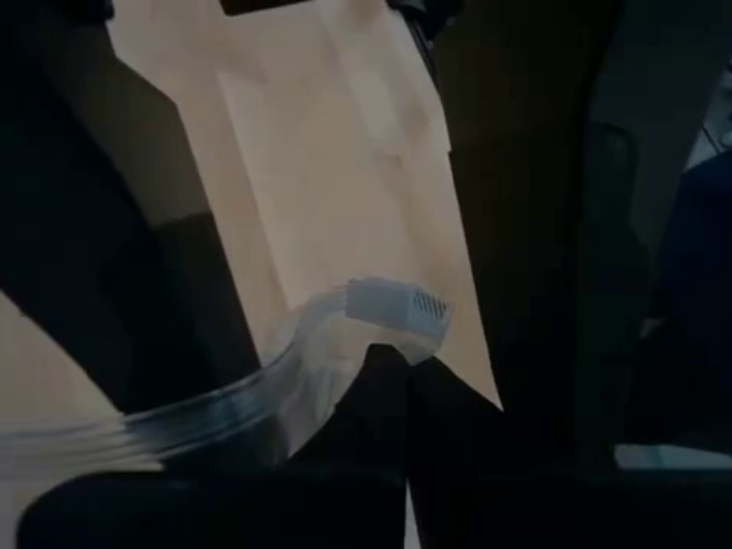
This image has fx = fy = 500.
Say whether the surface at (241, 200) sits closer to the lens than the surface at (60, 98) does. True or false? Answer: false
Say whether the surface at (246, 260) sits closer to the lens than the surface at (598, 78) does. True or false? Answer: false
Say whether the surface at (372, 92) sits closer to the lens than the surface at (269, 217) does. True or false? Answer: false
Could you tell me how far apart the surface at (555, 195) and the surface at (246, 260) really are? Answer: 0.29 m
